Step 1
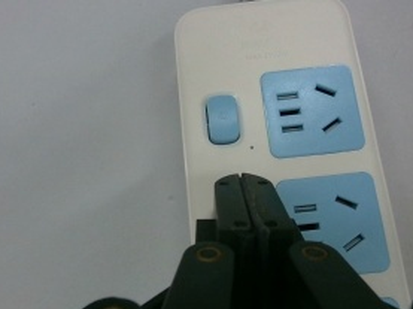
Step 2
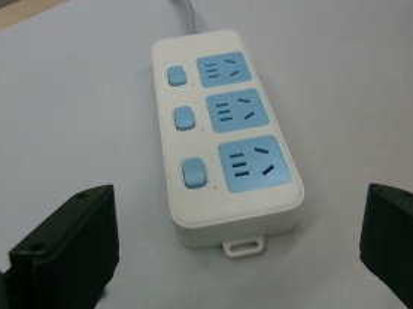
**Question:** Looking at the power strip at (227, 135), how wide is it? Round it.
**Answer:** about 7 centimeters

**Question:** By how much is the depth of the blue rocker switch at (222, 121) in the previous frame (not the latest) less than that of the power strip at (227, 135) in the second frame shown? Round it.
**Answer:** 7 centimeters

